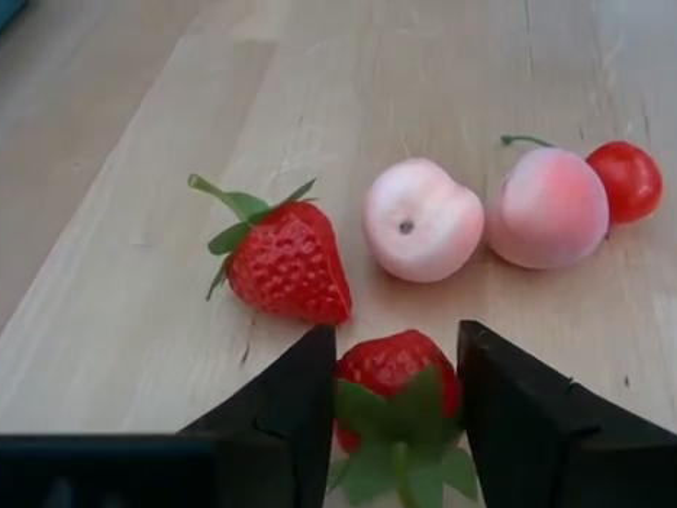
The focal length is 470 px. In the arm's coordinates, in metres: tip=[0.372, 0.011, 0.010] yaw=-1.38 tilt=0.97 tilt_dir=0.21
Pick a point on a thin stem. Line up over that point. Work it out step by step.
Thin stem: pixel (509, 138)
Where the gripper would land: (396, 347)
Offset right in the picture ≈ 0.047 m
Offset up in the picture ≈ 0.089 m
Picture right, in the arm's axes = (cos(yaw), sin(yaw)) = (cos(-1.38), sin(-1.38)) = (0.190, -0.982)
Picture up, in the arm's axes = (-sin(yaw), cos(yaw)) = (0.982, 0.190)
Move = offset right * picture right + offset up * picture up = 0.047 * (0.190, -0.982) + 0.089 * (0.982, 0.190) = (0.096, -0.029) m
New position = tip + move = (0.372, 0.011) + (0.096, -0.029) = (0.468, -0.018) m
Distance to move = sqrt(0.096^2 + (-0.029)^2) = 0.100 m
Already lined up (within 0.02 m)? 0.100 >= 0.02, so no
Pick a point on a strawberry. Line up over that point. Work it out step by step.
Strawberry: pixel (399, 392)
Where the gripper would land: (396, 347)
Offset right in the picture ≈ -0.001 m
Offset up in the picture ≈ -0.015 m
Picture right, in the arm's axes = (cos(yaw), sin(yaw)) = (cos(-1.38), sin(-1.38)) = (0.190, -0.982)
Picture up, in the arm's axes = (-sin(yaw), cos(yaw)) = (0.982, 0.190)
Move = offset right * picture right + offset up * picture up = -0.001 * (0.190, -0.982) + (-0.015) * (0.982, 0.190) = (-0.015, -0.002) m
New position = tip + move = (0.372, 0.011) + (-0.015, -0.002) = (0.357, 0.009) m
Distance to move = sqrt((-0.015)^2 + (-0.002)^2) = 0.015 m
Already lined up (within 0.02 m)? 0.015 < 0.02, so yes
